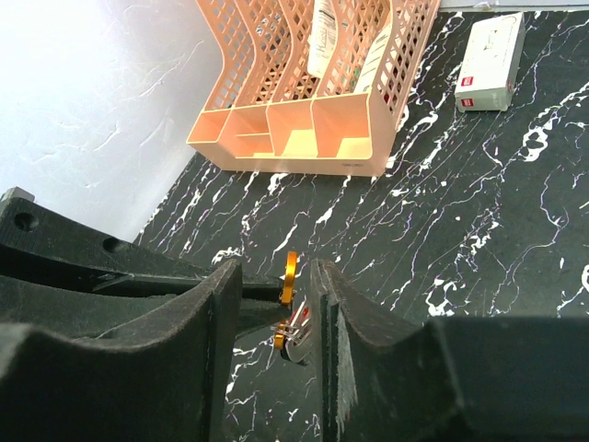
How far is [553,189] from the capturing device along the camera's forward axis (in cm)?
35.1

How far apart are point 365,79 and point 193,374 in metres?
0.510

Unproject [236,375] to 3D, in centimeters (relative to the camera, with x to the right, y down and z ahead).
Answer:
(-7.4, 19.3, 46.1)

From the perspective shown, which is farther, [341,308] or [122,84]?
[122,84]

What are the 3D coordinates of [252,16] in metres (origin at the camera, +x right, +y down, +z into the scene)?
(-0.070, -0.343, 0.591)

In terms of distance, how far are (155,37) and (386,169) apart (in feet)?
1.596

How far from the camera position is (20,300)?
4.87 inches

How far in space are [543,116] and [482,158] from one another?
74 millimetres

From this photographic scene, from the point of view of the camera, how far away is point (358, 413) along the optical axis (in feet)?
0.215

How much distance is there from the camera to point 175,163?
0.751 metres

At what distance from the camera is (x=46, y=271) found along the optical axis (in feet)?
0.460

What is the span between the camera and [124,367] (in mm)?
46

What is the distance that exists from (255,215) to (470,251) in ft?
1.041

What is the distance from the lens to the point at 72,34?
0.570 meters

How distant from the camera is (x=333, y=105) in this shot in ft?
1.526

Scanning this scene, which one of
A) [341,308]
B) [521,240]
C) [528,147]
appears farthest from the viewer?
[528,147]

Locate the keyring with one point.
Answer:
(289, 270)

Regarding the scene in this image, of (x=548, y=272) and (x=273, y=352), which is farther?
(x=273, y=352)
